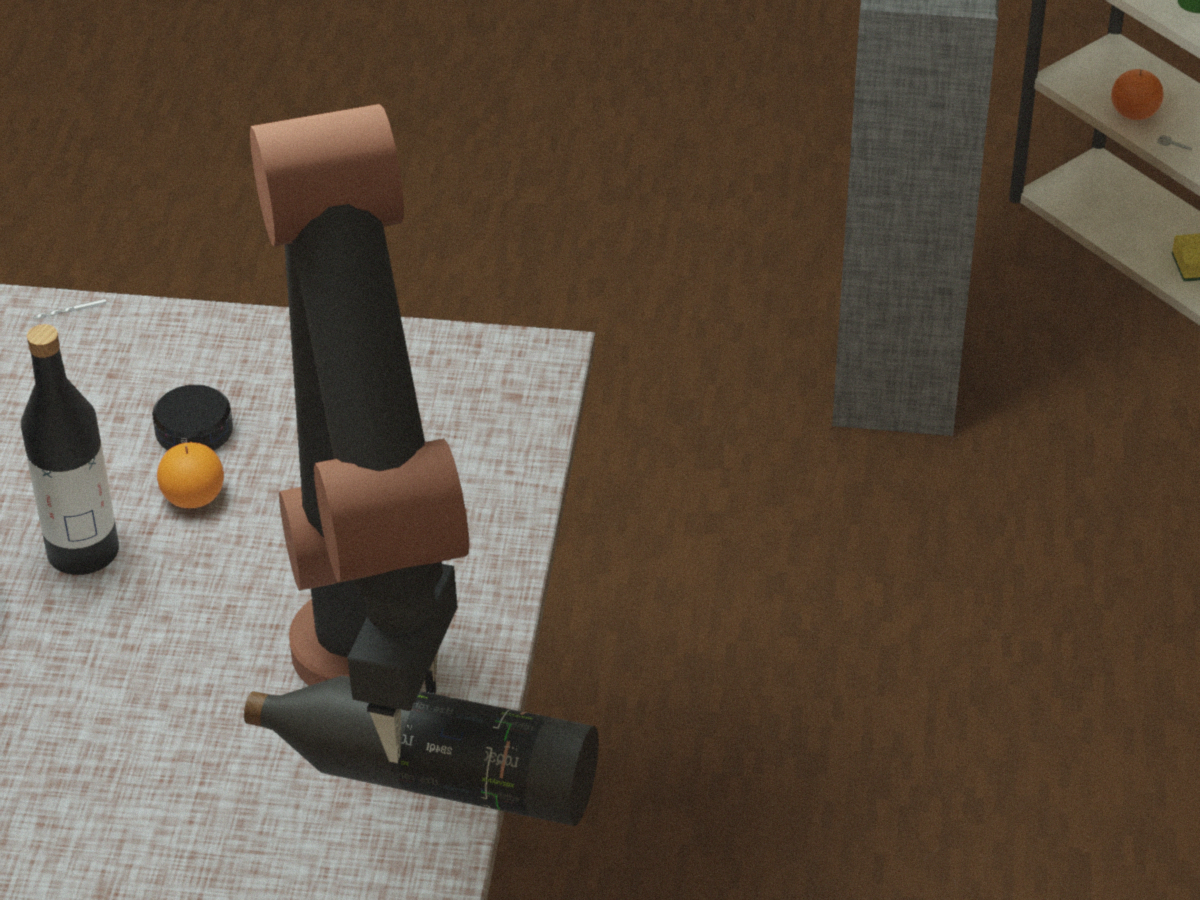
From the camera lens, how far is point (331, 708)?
2.501 metres

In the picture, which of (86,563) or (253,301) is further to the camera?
(253,301)

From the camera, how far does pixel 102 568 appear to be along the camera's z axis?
9.813 ft

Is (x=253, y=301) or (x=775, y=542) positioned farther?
(x=253, y=301)

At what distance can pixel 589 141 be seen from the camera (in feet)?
15.575

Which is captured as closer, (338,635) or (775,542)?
(338,635)

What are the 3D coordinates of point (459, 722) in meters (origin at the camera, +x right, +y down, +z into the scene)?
(-0.121, 0.235, 2.481)

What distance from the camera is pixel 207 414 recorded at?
3.109 metres

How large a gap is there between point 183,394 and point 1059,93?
180.8 centimetres

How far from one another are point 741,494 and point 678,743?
479mm

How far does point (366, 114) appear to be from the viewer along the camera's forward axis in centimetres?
232.6

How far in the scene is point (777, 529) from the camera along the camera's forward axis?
13.442 ft

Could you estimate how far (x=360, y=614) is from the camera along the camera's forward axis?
110.76 inches

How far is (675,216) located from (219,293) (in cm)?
73.7

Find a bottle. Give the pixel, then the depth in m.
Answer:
(66, 464), 2.875 m

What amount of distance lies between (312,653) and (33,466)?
341 millimetres

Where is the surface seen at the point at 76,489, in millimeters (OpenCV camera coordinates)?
(-529, 40, 2902)

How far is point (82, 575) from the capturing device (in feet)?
9.793
